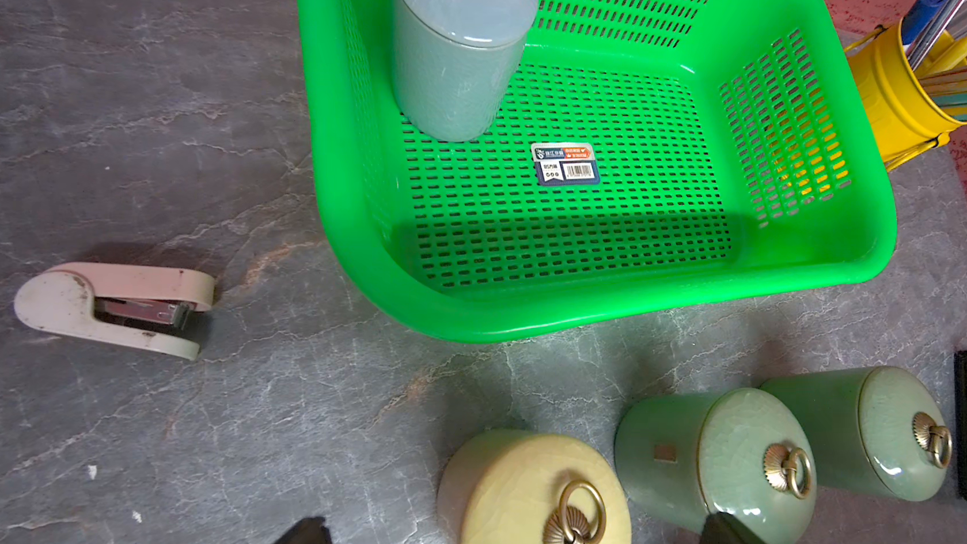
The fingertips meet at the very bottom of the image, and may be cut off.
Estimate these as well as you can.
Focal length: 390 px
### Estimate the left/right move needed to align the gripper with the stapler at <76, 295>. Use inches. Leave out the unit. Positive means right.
-7.9

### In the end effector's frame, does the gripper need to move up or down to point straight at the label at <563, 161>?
up

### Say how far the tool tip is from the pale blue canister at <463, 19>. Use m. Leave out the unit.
0.219

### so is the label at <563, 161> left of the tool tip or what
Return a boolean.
False

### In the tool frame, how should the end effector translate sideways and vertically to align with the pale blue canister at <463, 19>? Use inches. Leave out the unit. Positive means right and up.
-1.0, 4.9

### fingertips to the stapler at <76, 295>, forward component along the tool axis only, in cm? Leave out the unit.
10.0

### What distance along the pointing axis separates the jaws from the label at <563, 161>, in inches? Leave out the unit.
10.4

